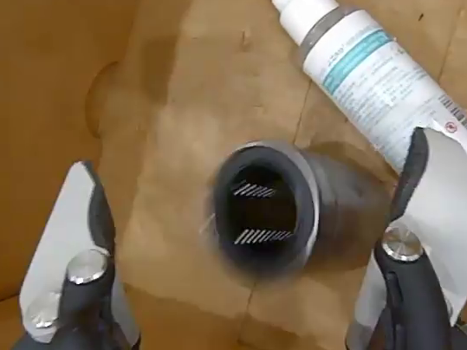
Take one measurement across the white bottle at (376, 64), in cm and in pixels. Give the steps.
True span: about 3.8 cm
Endpoints: (337, 103), (398, 44)
Span in pixels = sqrt((398 - 337)^2 + (103 - 44)^2) = 85 px
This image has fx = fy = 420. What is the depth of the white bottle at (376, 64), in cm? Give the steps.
Distance from the camera = focal length * true span / span in pixels = 420 * 3.8 / 85 = 18.8 cm
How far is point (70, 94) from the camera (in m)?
0.208
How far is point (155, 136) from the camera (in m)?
0.244
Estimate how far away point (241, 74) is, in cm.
23.4
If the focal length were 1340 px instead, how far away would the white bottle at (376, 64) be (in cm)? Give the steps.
Distance from the camera = focal length * true span / span in pixels = 1340 * 3.8 / 85 = 59.9 cm
